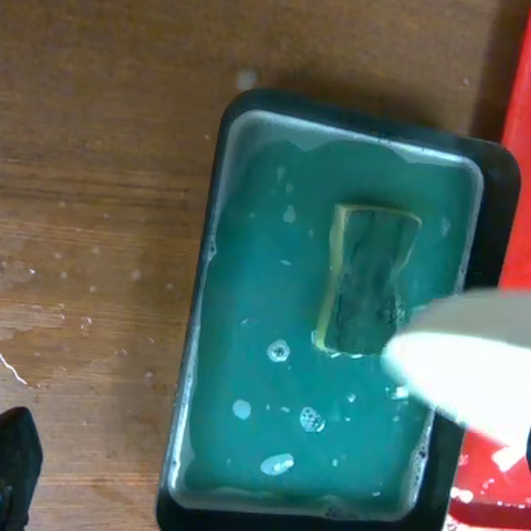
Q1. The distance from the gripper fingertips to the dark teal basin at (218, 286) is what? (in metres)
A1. 0.224

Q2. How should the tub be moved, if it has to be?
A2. Keep it level and go slowly.

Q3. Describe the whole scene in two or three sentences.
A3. A dark rectangular tub of liquid with patches of foam sits on a wet wooden surface, and a rectangular piece with a yellowish edge lies in the liquid. A blurry white object reaches in from the right, over the tub's edge. Something bright red and wet is on the right, and a black part shows at the lower left.

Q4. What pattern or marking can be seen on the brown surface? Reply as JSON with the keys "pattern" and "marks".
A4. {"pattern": "wood grain", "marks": "scattered droplets and wet patches"}

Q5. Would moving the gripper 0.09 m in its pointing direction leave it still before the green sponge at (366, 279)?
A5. yep

